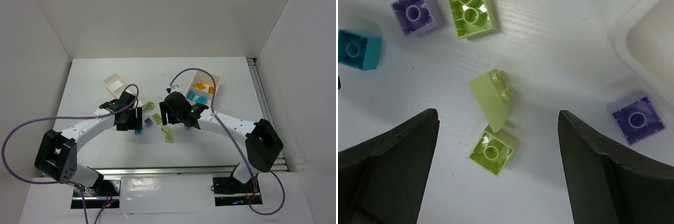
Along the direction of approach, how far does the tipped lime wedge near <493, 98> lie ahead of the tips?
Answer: roughly 5.1 centimetres
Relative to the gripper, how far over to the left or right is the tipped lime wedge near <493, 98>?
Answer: left: 0.6 centimetres
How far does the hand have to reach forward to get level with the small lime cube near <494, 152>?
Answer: roughly 2.7 centimetres
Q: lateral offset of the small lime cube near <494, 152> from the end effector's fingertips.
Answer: left: 0.6 centimetres
